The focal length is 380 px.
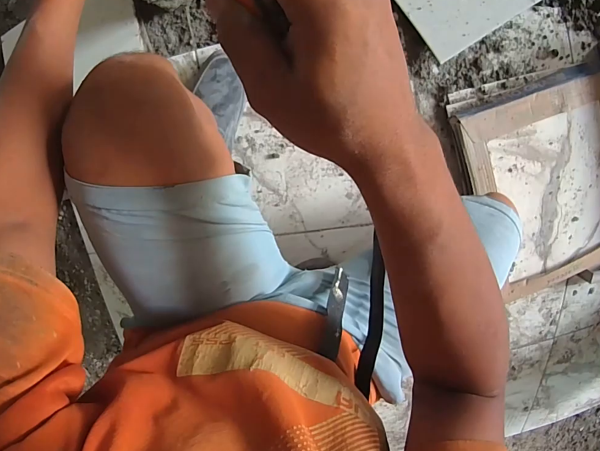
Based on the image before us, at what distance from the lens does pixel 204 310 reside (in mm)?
397

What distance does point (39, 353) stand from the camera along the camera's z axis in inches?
7.93

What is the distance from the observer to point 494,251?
1.729 ft

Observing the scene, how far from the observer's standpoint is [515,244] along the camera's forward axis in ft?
1.829

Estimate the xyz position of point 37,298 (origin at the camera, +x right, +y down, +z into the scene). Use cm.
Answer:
(-18.6, 5.6, 22.0)

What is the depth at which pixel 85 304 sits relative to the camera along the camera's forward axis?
96.2 cm

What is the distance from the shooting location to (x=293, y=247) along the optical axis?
0.791 metres

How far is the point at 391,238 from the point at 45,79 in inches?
12.06

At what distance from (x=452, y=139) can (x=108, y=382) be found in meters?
0.684

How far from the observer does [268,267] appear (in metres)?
0.458

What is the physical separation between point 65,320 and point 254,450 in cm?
17.4

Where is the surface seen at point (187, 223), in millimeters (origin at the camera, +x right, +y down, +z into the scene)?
(-93, -1, 303)

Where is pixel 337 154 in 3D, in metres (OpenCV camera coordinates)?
(0.019, -0.035, 0.185)

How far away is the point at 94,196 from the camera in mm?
259

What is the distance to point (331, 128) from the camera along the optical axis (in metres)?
0.169
